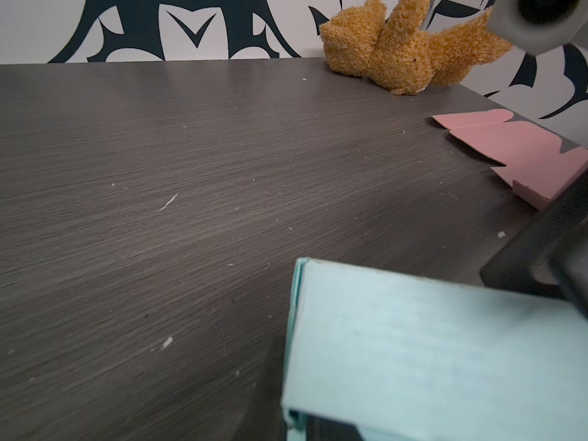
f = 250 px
what depth is the point at 262,268 at
[centimeters] Just the number.
Answer:
19.7
By how much does the camera's distance to the point at 126,146 exceed its distance to the point at 184,339 (centimeters)? Just the number.
Answer:
10.7
Estimate depth: the point at 4,211. [centimeters] Just the number.
Answer:
19.6
depth from camera for the point at 18,82
[centimeters] Just the number.
Answer:
31.6
In this image, is the point at 398,117 over 82 cm away from the camera?
Answer:
No
